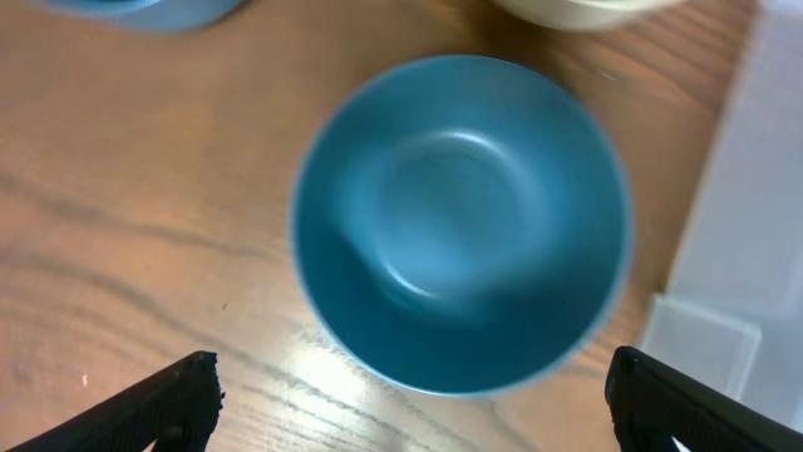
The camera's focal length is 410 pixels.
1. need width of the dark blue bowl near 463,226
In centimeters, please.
Something like 16.6 centimeters.
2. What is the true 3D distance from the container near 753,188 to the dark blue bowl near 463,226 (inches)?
Around 7.5 inches, point to point.
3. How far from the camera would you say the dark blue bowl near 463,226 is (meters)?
Approximately 0.260 meters.
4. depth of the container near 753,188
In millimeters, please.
Depth: 261 millimeters.
